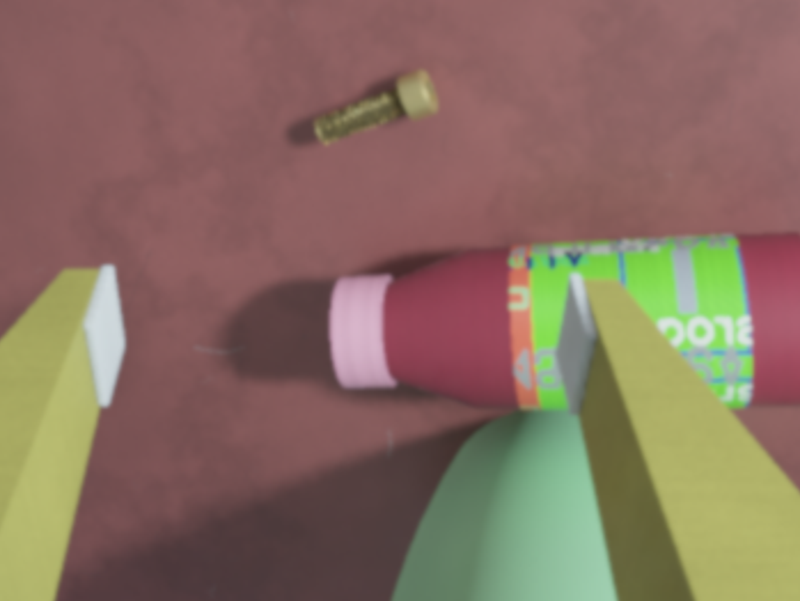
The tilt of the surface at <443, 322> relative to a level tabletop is 36 degrees.
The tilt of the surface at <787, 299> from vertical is 52 degrees.
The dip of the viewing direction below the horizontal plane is 64 degrees.
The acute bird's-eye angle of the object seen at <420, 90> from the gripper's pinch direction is 24 degrees.
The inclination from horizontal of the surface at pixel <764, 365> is 5 degrees.
